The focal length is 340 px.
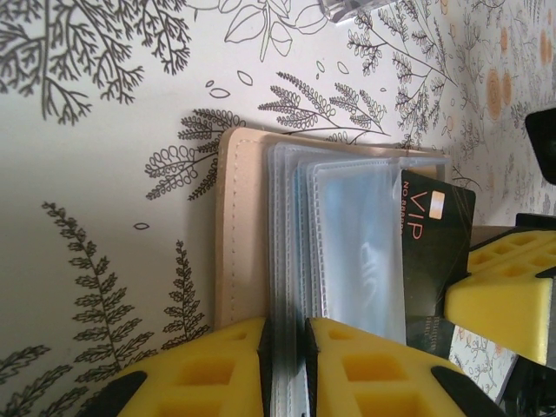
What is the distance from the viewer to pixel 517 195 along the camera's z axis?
324 mm

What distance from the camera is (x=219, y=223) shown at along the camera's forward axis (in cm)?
8.8

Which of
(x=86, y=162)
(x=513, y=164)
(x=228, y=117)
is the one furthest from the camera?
(x=513, y=164)

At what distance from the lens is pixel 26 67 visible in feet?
0.198

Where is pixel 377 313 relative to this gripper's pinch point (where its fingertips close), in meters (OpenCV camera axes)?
(0.031, 0.001, 0.021)

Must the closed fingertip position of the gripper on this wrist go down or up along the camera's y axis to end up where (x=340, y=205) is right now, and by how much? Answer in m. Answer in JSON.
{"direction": "up", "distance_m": 0.035}

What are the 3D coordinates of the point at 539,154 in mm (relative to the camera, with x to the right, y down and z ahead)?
(137, -29, 177)

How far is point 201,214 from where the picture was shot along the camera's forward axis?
0.086m

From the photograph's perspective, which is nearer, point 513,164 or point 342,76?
point 342,76

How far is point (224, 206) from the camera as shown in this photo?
0.286 feet

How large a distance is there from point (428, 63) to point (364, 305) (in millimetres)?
137

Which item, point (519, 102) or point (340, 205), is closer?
point (340, 205)

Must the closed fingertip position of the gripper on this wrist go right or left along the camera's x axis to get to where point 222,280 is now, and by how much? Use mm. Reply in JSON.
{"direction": "left", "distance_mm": 17}

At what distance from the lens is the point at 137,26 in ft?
0.241

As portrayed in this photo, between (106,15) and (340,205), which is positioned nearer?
(106,15)

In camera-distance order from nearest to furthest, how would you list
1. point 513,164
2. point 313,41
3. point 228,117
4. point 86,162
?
point 86,162, point 228,117, point 313,41, point 513,164

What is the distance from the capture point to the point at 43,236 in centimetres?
6.3

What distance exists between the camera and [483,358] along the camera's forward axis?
0.261 metres

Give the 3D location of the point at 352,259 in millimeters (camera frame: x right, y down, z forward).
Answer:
(22, 16, 105)

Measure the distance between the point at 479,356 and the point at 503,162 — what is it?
160mm

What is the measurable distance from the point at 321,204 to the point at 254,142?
2.5cm

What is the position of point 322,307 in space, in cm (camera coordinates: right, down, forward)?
(1.2, 2.8, 9.6)

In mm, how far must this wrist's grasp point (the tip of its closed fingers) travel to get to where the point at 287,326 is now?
3

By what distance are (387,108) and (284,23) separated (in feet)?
0.214

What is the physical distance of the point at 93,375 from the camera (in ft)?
0.227

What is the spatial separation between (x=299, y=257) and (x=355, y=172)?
0.104 feet

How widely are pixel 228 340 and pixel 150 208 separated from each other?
3.5cm
